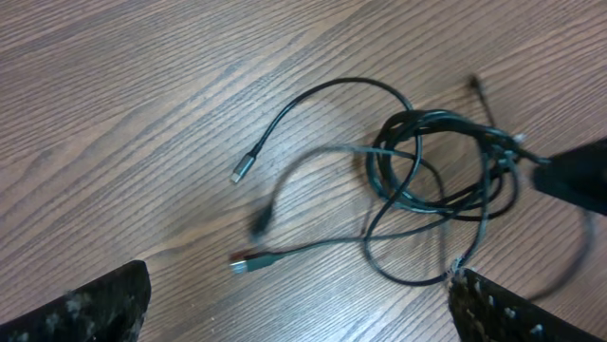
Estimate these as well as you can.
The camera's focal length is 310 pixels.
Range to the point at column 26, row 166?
0.263 metres
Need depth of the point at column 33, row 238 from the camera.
0.262 metres
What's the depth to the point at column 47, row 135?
0.267 metres
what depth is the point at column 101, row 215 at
0.272 metres
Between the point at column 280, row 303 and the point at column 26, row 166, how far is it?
0.256 metres
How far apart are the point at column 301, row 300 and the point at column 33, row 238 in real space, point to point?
0.242 metres
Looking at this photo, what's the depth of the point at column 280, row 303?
0.297 metres
